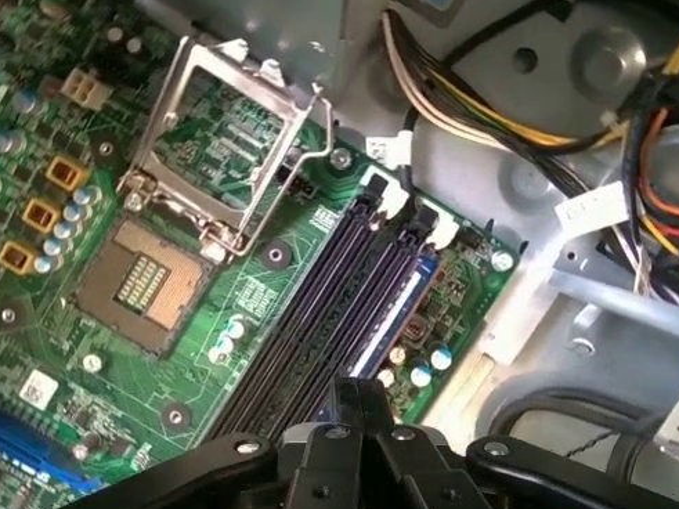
Estimate depth: the spot at pixel (96, 168). (Unit: millimetres) A rough figure will do. Say it as you would aloud.
Answer:
Two hundred millimetres.
Which one is deeper in the image, the spot at pixel (116, 421) or the spot at pixel (246, 36)?
Answer:
The spot at pixel (116, 421).
How far away does the spot at pixel (143, 343) sit from the point where this was shot? (Unit: millimetres) A rough figure will do. Say it as you would aloud.
Answer:
Two hundred six millimetres.
Say the depth of the spot at pixel (75, 148). (Unit: millimetres) A rough figure will do. Say it as you would aloud.
Answer:
One hundred ninety-nine millimetres.
dist the spot at pixel (246, 36) to the spot at pixel (96, 168)? (Unit: millimetres) A rough figure will do. Say it as you would aloud.
Answer:
Seventy-nine millimetres.
Check whether the distance from the camera to the spot at pixel (517, 282) is below 500 millimetres. Reply YES or NO.
Answer:
YES.
